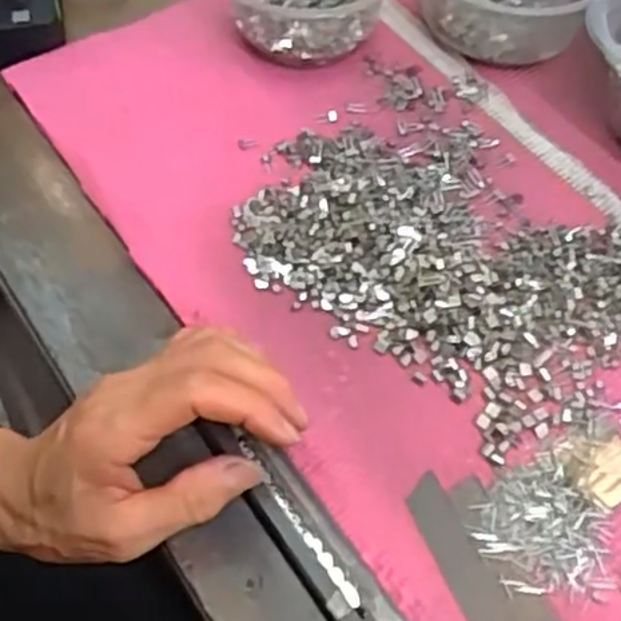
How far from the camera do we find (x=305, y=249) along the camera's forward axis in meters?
0.438

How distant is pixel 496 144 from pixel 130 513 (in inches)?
11.30

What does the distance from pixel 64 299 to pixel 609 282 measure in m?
0.285

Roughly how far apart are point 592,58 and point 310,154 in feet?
0.603

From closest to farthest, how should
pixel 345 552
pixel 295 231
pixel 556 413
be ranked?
1. pixel 345 552
2. pixel 556 413
3. pixel 295 231

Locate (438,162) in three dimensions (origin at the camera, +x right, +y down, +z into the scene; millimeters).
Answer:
(74, -86, 470)

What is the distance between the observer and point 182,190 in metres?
0.462

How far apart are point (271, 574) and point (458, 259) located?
0.590 feet

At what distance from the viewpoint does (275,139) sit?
18.88 inches

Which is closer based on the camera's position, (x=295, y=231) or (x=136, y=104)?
(x=295, y=231)

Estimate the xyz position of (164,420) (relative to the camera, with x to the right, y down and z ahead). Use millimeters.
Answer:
(-55, 41, 333)

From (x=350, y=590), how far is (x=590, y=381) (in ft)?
0.513

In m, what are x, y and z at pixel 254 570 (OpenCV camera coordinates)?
(-0.023, 0.113, 0.380)

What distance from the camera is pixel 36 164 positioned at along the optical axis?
18.99 inches

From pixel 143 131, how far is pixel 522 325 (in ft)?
0.784

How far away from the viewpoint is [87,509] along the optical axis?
0.345 meters

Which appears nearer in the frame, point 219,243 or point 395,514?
point 395,514

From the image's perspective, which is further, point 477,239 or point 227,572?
point 477,239

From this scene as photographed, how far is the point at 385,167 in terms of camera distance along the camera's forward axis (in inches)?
18.38

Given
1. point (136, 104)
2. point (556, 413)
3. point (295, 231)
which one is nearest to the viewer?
point (556, 413)

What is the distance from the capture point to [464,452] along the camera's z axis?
0.390 m

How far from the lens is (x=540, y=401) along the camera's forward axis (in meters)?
0.400

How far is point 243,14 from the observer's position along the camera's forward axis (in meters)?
0.490
